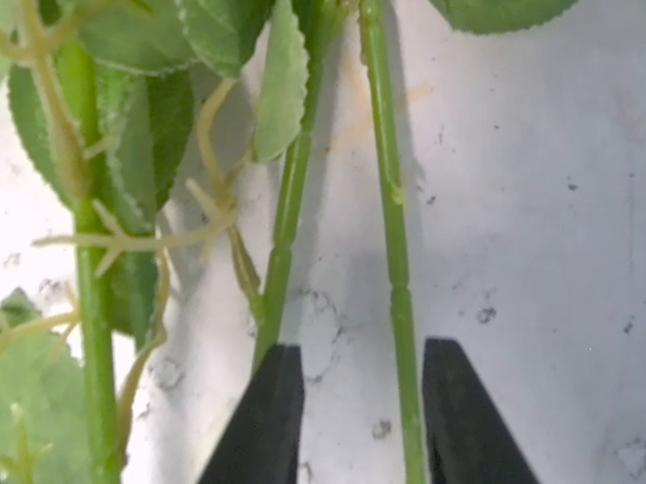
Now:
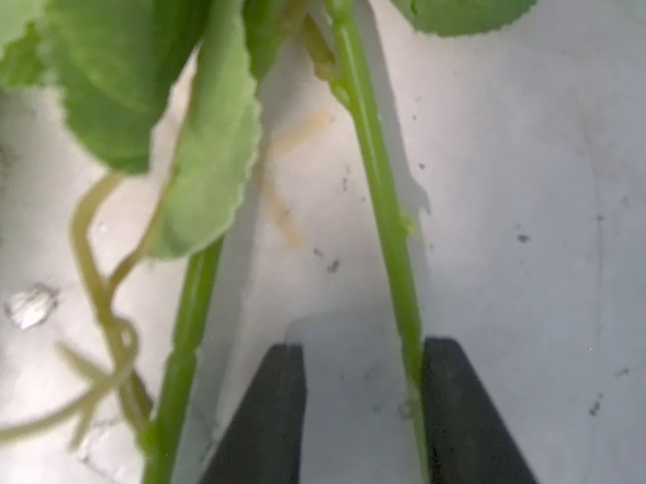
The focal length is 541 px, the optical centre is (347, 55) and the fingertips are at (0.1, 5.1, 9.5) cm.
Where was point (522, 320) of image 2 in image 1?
[572, 252]
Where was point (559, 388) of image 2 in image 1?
[600, 309]
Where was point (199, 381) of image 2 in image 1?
[293, 274]
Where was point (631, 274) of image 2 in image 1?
out of view
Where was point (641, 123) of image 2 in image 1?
out of view
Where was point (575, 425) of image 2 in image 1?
[613, 340]
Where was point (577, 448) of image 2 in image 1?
[614, 359]
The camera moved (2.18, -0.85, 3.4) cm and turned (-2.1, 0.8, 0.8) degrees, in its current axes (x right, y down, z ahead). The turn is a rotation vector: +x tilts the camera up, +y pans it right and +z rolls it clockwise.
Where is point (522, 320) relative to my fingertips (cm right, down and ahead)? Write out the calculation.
Match in image 1: (572, 252)
Lens distortion: small
With the camera's turn undone = (572, 252) rotated by (2.1, -0.8, -0.8) degrees = (563, 226)
Parallax in y = 226 - 320 = -94 px
Pixels from centre = 226 - 55 = 171 px
Depth = (focal length × move down - pixels from centre × move ahead) / parallax = (541 × (-0.85) - 171 × 3.4) / (-94) = (-459.85 - 581.4) / (-94) = -1041.25 / (-94) = 11.1 cm
Right of the camera ≈ 3.6 cm
Down from the camera ≈ 5.1 cm
From the fingertips = (right, down, depth) - fingertips = (3.6, 5.1, 11.1) - (0.1, 5.1, 9.5) = (3.5, 0.0, 1.6) cm
Between the fingers? maybe
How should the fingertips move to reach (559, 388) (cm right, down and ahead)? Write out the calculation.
Match in image 1: (600, 309)
Lens distortion: small
With the camera's turn undone = (600, 309) rotated by (2.1, -0.8, -0.8) degrees = (590, 280)
Parallax in y = 280 - 388 = -108 px
Pixels from centre = 280 - 55 = 225 px
Depth = (focal length × move down - pixels from centre × move ahead) / parallax = (541 × (-0.85) - 225 × 3.4) / (-108) = (-459.85 - 765) / (-108) = -1224.85 / (-108) = 11.3 cm
Right of the camera ≈ 4.4 cm
Down from the camera ≈ 6.5 cm
From the fingertips = (right, down, depth) - fingertips = (4.4, 6.5, 11.3) - (0.1, 5.1, 9.5) = (4.3, 1.4, 1.8) cm
Between the fingers? no
